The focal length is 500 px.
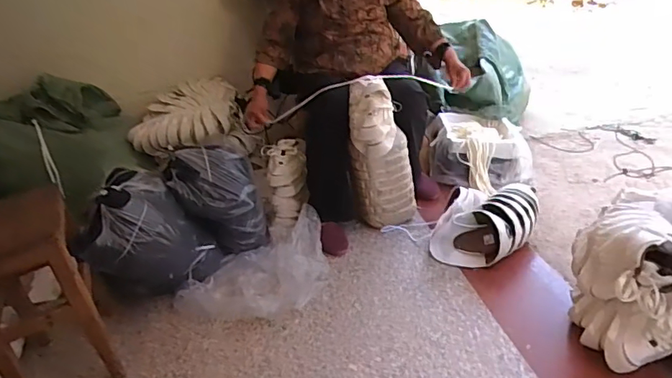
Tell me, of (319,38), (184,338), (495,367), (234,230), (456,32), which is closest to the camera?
(495,367)

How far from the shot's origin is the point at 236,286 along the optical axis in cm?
133.5

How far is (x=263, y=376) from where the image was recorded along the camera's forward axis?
109.9 cm

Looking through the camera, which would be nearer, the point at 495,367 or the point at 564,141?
the point at 495,367

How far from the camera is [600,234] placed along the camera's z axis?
3.263 ft

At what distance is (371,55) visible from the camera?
1.649m

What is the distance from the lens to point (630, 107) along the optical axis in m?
2.468

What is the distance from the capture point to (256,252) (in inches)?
58.67

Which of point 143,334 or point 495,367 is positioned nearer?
point 495,367

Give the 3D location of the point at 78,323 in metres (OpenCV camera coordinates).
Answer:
(-0.562, 0.293, 1.081)

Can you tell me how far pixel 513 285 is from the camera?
1276mm

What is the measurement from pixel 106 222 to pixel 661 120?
7.704 ft

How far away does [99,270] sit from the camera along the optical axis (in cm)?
117.5

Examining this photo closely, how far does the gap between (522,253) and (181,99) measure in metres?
1.304

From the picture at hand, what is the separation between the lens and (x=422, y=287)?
4.266 feet

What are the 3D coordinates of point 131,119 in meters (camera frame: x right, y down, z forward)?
(-0.808, -0.274, 1.963)

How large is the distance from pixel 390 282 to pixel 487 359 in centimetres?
34.3

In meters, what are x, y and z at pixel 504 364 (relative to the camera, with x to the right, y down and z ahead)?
(0.354, 0.370, 1.044)

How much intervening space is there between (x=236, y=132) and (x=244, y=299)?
2.385ft

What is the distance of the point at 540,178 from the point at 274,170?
0.945m

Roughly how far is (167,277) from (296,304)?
1.168 feet

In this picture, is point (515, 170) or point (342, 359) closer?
point (342, 359)

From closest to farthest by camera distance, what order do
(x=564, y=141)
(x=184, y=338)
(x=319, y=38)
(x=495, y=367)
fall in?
(x=495, y=367) → (x=184, y=338) → (x=319, y=38) → (x=564, y=141)
